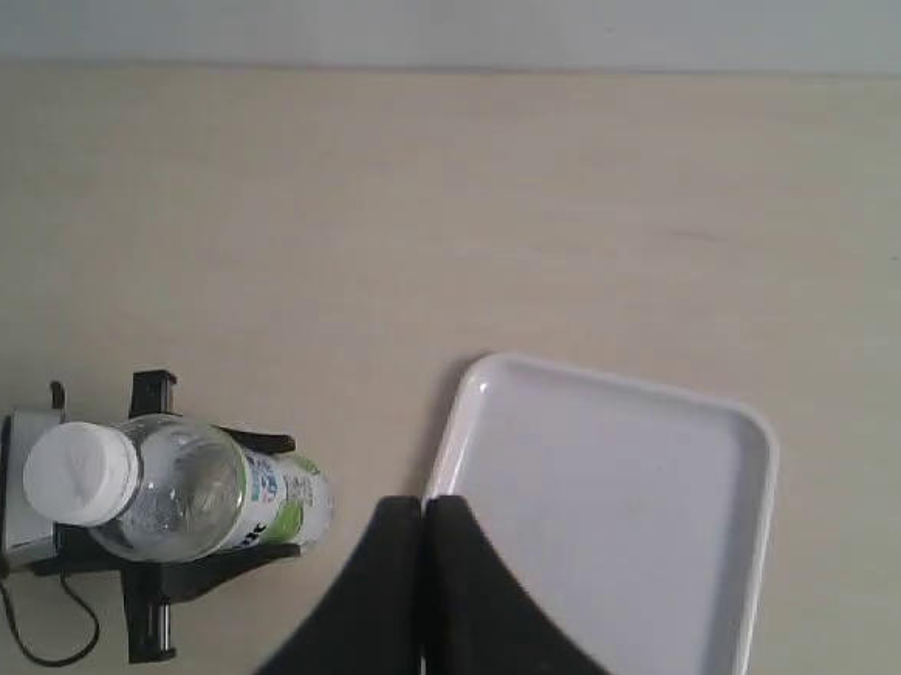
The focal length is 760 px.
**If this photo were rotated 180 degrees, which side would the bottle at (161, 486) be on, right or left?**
right

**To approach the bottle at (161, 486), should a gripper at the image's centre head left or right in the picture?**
left

